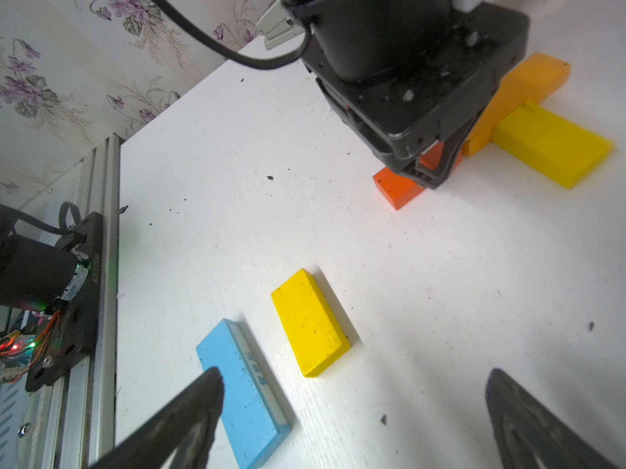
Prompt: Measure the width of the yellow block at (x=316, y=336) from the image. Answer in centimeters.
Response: ~3.2 centimeters

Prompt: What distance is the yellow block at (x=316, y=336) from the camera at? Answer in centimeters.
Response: ~16.4 centimeters

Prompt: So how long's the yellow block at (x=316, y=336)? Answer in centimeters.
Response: ~6.0 centimeters

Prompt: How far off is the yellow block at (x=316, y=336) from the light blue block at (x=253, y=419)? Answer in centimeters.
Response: ~5.6 centimeters

